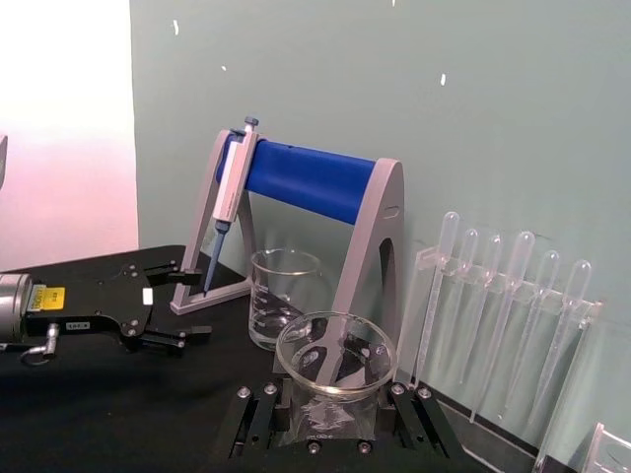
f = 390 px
Let me know the depth of the spot at [507, 94]. Use mm.
~374 mm
camera to the spot at [159, 386] distance pls
Use mm.
~427 mm
For this image, determine the depth of the spot at [425, 173]. Use mm.
~448 mm
Let me know the depth of the spot at [191, 39]. Use mm.
~749 mm
depth from camera for the spot at [245, 35]
Use mm.
~636 mm
